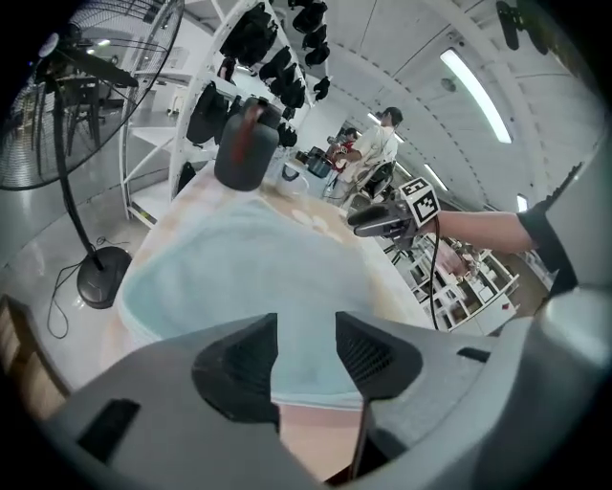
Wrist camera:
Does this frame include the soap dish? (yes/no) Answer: No.
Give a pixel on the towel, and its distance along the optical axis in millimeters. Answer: <250, 278>, 184mm
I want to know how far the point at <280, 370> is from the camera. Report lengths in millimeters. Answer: About 122mm from the camera.
